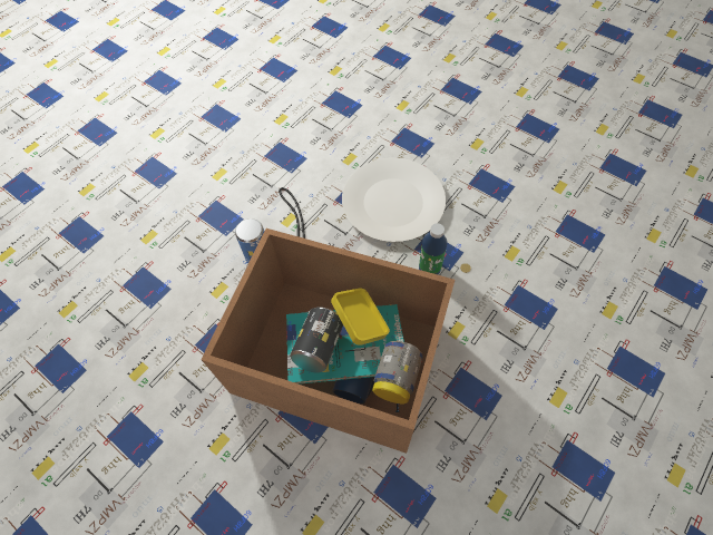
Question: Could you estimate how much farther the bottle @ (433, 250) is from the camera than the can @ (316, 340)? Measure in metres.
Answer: Compared with the can @ (316, 340), the bottle @ (433, 250) is farther from the lens by 0.175 meters.

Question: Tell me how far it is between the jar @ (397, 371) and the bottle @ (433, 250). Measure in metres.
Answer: Straight-line distance, the jar @ (397, 371) to the bottle @ (433, 250): 0.324 meters.

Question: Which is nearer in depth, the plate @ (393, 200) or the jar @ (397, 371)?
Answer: Comparing the plate @ (393, 200) with the jar @ (397, 371), the nearer to the camera is the jar.

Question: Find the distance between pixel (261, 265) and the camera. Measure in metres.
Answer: In camera coordinates, pixel (261, 265) has a depth of 1.081 meters.

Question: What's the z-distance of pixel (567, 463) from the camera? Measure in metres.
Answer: The estimated depth of pixel (567, 463) from the camera is 1.053 meters.

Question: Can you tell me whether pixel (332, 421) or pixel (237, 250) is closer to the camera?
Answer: Between pixel (332, 421) and pixel (237, 250), the lens is nearest to pixel (332, 421).

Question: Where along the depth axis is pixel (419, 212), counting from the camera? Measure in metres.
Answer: The estimated depth of pixel (419, 212) from the camera is 1.358 meters.

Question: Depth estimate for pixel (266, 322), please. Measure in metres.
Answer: Pixel (266, 322) lies at roughly 1.216 meters from the camera.

